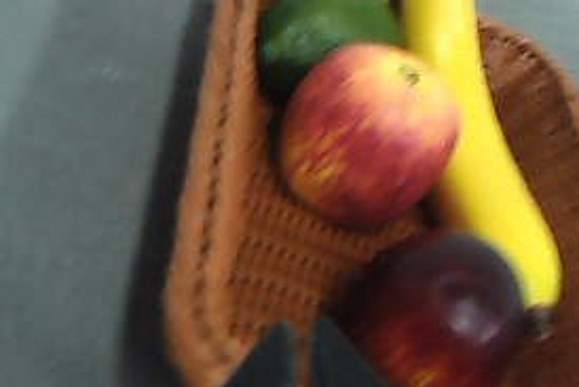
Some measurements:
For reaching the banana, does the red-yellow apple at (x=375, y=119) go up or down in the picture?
down
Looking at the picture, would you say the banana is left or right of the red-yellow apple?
right
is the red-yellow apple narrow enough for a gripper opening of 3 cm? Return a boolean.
false
